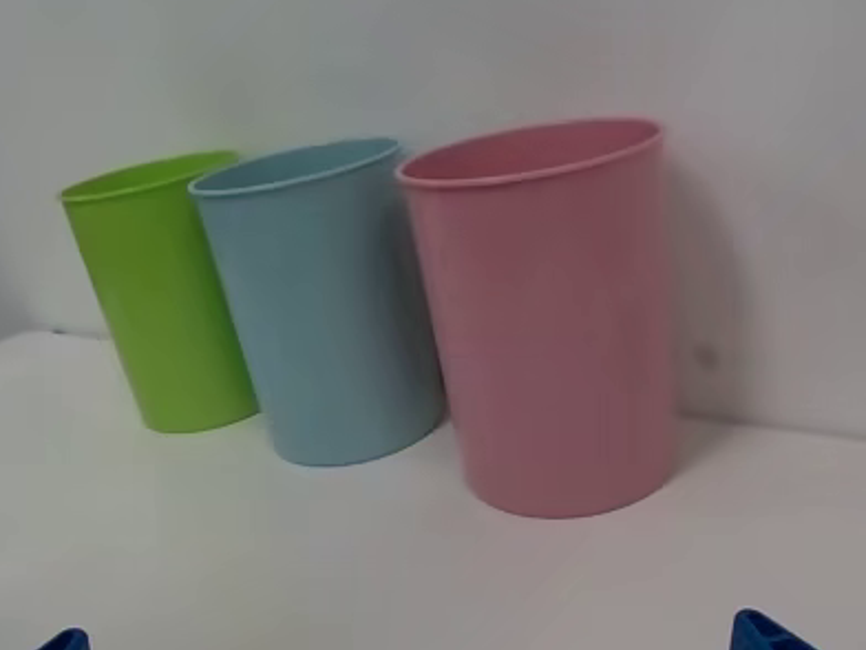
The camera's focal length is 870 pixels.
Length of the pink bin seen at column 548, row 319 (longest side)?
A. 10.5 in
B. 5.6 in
A.

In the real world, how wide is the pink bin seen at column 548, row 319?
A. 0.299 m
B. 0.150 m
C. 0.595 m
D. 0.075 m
B.

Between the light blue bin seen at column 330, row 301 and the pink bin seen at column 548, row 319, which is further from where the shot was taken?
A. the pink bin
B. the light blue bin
B.

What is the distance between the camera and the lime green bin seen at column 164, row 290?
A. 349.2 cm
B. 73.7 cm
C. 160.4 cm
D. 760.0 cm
B.

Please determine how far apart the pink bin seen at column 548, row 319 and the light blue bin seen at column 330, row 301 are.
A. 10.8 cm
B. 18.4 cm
B.

